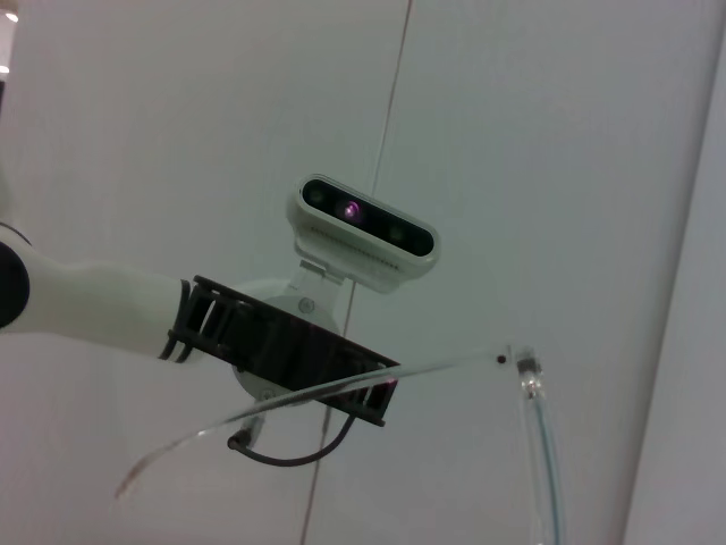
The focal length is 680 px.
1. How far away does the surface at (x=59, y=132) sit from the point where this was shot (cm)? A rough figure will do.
70 cm
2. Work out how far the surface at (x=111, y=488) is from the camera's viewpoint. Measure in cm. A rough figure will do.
72 cm
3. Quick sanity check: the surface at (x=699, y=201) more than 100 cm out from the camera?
No
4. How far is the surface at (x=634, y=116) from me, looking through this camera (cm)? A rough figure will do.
74 cm
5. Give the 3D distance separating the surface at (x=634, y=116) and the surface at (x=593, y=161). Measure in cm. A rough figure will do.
6 cm
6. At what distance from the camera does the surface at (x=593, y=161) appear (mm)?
743 mm
